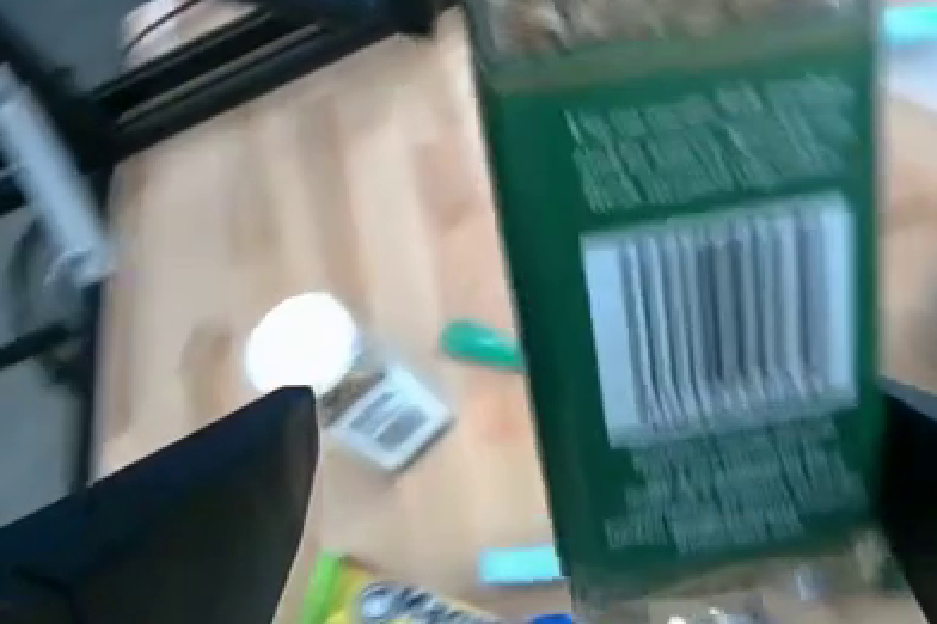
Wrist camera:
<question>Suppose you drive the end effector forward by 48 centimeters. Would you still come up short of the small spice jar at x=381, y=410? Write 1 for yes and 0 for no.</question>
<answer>0</answer>
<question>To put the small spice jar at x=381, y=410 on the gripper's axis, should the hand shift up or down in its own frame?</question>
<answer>Shift down.</answer>
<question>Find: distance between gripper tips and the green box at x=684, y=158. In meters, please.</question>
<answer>Close to 0.044 meters.</answer>
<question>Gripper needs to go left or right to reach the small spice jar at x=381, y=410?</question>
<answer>Looks like left.</answer>
